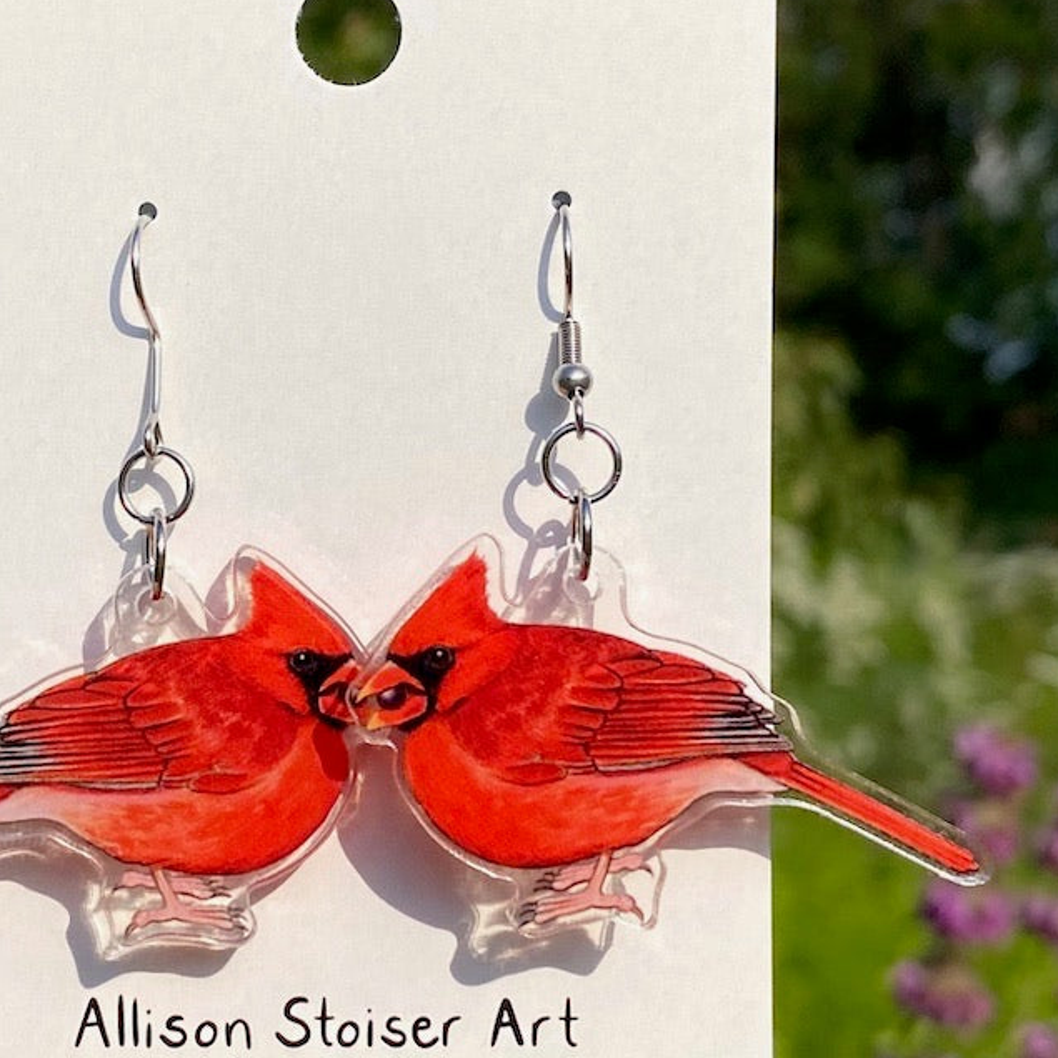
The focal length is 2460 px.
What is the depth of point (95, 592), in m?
0.201
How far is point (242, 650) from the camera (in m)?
0.196
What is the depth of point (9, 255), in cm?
20.1
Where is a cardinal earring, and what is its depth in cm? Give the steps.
Pixel: (588, 720)
Endpoints: (464, 548), (965, 882)
Apparent span = √((965 − 464)² + (882 − 548)²) = 602 px
Actual span ≈ 4.8 cm
Depth = focal length × actual span ÷ apparent span = 2460 × 4.8 ÷ 602 = 19.6 cm
